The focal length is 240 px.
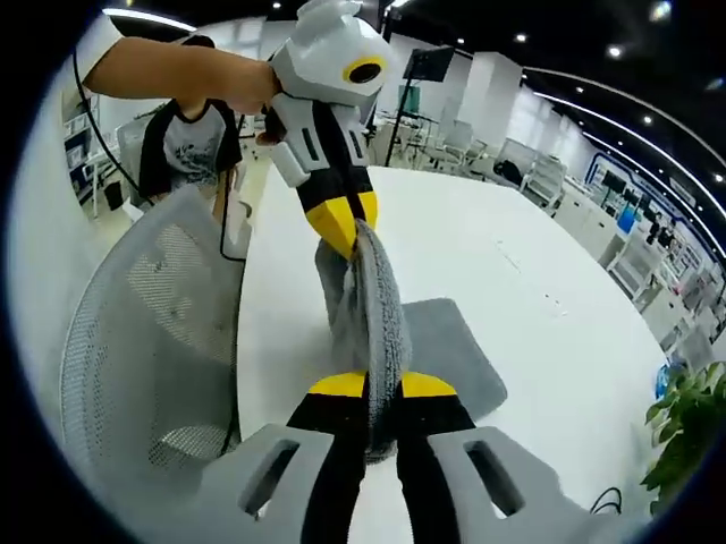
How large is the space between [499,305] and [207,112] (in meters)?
1.095

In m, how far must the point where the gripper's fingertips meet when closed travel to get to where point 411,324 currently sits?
0.207

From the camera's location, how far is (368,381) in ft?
0.320

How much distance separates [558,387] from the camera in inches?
10.46

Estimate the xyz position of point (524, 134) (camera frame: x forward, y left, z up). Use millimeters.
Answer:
(4142, -3428, 3001)

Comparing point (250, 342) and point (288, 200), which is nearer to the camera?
point (250, 342)

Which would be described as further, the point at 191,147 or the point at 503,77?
the point at 503,77

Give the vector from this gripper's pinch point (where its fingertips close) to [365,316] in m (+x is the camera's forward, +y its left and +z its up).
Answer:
(0.001, 0.016, 0.027)

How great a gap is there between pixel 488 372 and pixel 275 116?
372mm

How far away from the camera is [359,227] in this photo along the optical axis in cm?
17.2

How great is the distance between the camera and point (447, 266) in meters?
0.448

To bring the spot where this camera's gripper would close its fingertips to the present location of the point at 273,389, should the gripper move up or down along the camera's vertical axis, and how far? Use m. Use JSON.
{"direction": "down", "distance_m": 0.083}

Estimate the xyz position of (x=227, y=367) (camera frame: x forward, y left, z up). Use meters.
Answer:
(0.233, 0.180, -0.126)

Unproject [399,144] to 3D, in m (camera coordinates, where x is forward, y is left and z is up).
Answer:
(2.309, -0.258, 1.270)

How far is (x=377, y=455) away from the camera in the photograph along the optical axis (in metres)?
0.082

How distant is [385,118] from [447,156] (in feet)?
3.298

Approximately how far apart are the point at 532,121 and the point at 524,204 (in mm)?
5251

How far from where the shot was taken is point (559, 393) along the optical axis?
10.07 inches

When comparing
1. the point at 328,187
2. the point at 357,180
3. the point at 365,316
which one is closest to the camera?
the point at 365,316

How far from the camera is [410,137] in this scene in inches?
88.87

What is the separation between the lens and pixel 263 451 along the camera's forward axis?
0.145ft

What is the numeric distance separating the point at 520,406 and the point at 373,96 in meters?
0.976

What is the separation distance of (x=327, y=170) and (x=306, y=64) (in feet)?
0.259

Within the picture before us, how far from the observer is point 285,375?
0.787ft

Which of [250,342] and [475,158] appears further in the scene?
[475,158]

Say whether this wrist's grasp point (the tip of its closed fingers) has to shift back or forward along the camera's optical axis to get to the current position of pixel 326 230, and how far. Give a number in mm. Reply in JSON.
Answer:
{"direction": "forward", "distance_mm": 34}

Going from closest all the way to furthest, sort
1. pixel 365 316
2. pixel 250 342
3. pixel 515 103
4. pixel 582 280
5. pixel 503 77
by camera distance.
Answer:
pixel 365 316
pixel 250 342
pixel 582 280
pixel 503 77
pixel 515 103
